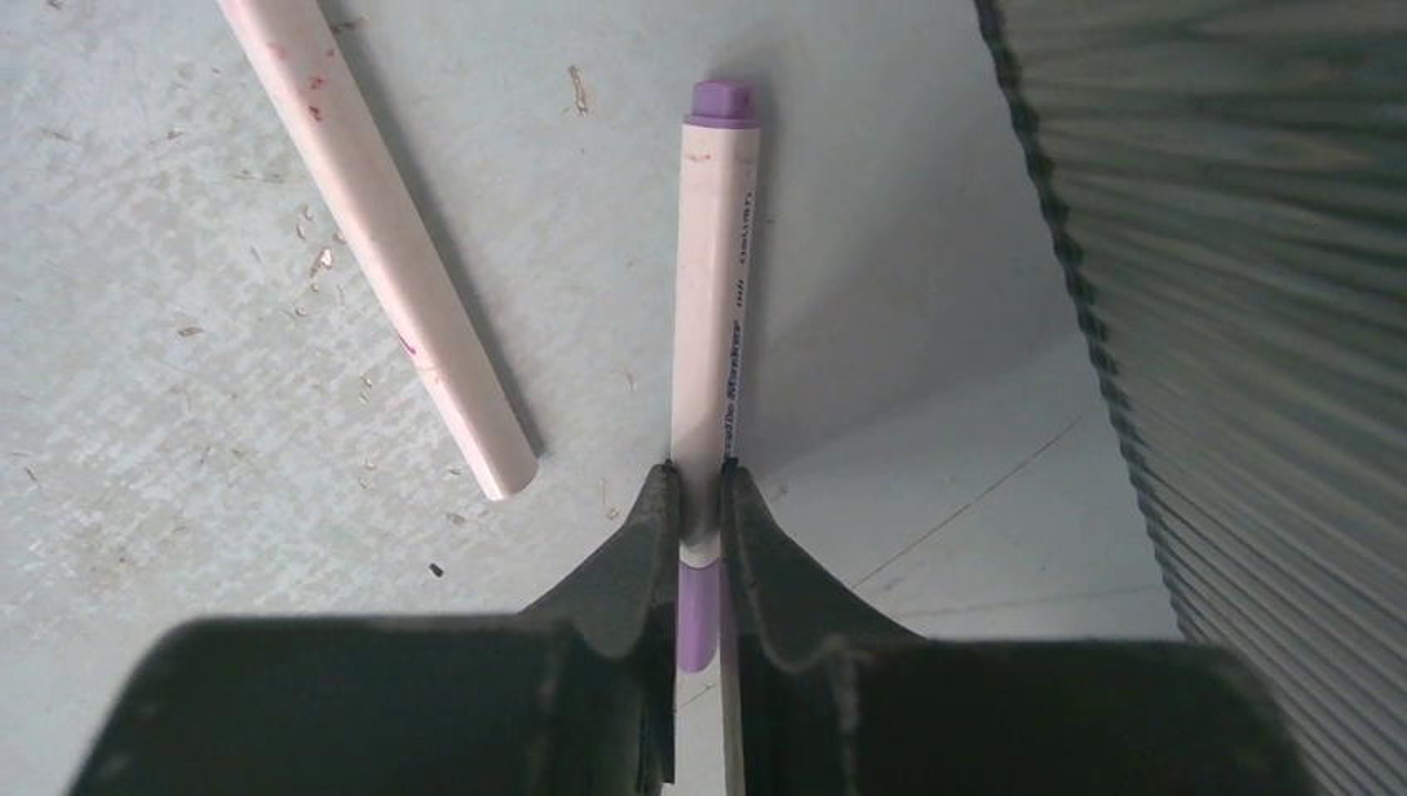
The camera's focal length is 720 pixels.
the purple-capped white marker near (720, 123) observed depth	12 centimeters
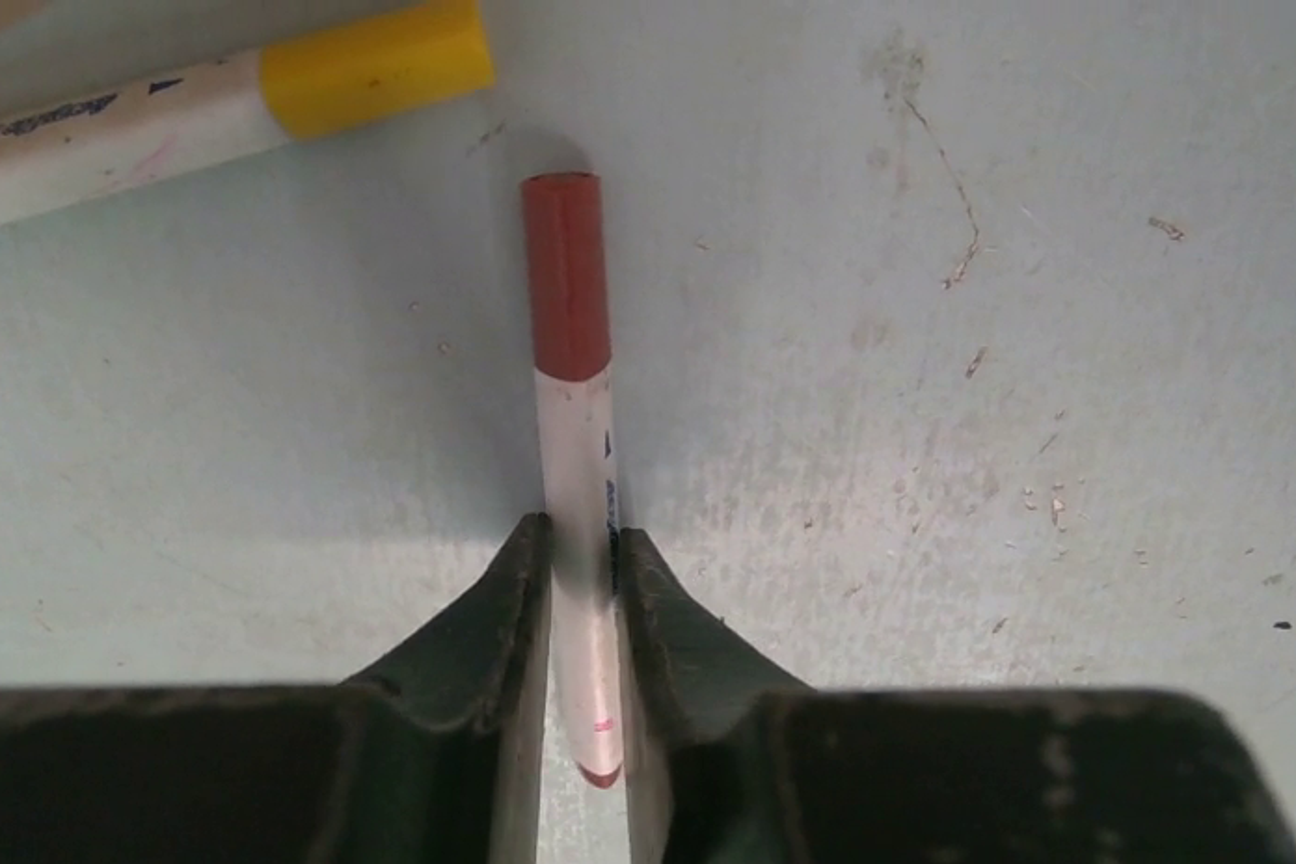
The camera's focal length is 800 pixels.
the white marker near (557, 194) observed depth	12 centimeters
